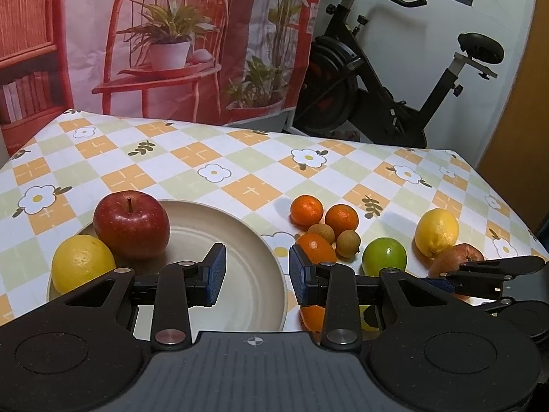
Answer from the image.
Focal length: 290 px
The real-world width of the orange located at (306, 209) is close to 0.037 metres.
Between the exercise bike located at (332, 98) and the lemon located at (81, 259), the one more in the foreground is the lemon.
Looking at the orange located at (306, 209) and the red apple located at (130, 221), the one further back is the orange.
From the lemon located at (81, 259) to the orange located at (306, 209) it is 0.228 metres.
The beige plate located at (252, 297) lies at roughly 0.235 metres from the camera.
